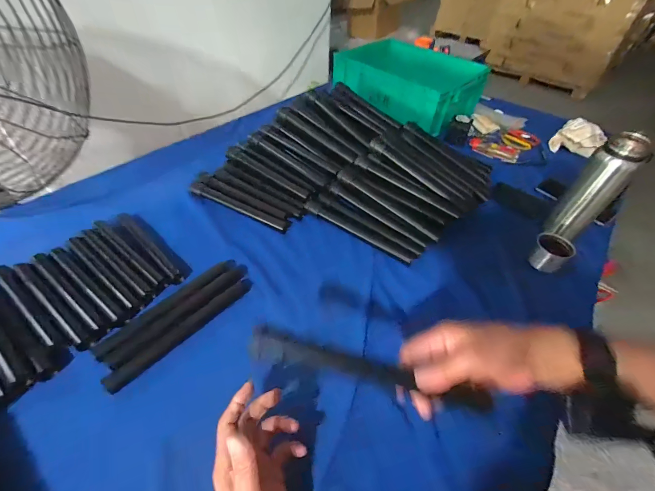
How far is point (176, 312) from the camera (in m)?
0.472
